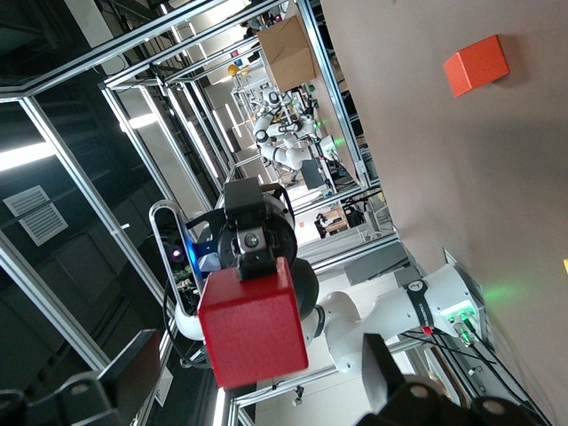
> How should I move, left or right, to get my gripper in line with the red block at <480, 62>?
right
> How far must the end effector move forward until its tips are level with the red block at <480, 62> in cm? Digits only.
27.7
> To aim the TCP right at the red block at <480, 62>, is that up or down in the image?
up
